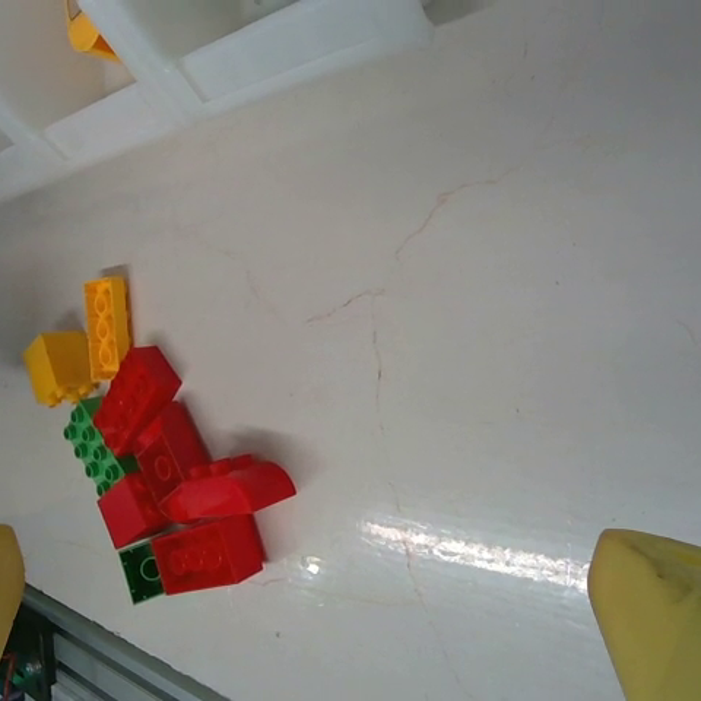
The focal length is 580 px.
1. To push the red lego at x=218, y=554 toward the yellow plastic brick at x=107, y=295, which side of the red lego at x=218, y=554 does my hand go on, right or left, from the camera's view?
Right
2. Dragging the mouse pointer from the yellow plastic brick at x=107, y=295 to the red lego at x=218, y=554 in this image, which way would it move, right or left?
Right
3. Which border of the frame, right or left, lies nearest the green brick at x=140, y=565?
Left
4. With the gripper at the image centre, which of its sides is more likely to bump the green brick at x=140, y=565, right or left?
Left
